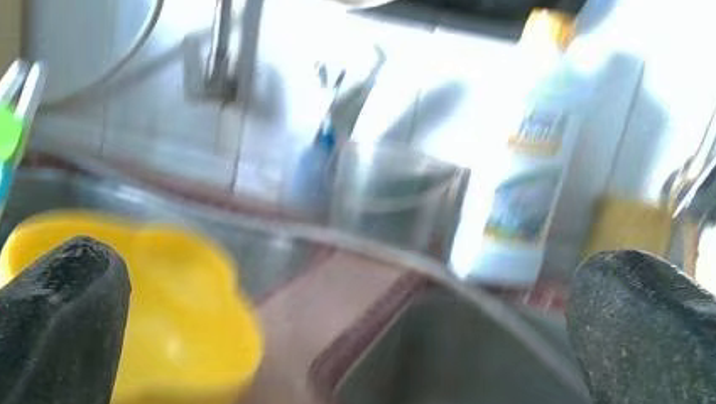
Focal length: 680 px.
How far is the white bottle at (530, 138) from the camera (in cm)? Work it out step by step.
Real size: about 22.6 cm
Endpoints: (491, 283), (565, 15)
Size in the image = sqrt((565 - 491)^2 + (283 - 15)^2) = 278 px
Distance from the camera = focal length * real size / size in the image = 680 * 22.6 / 278 = 55.3 cm
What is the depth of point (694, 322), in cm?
7.3
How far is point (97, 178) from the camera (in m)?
0.742
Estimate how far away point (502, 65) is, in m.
0.632
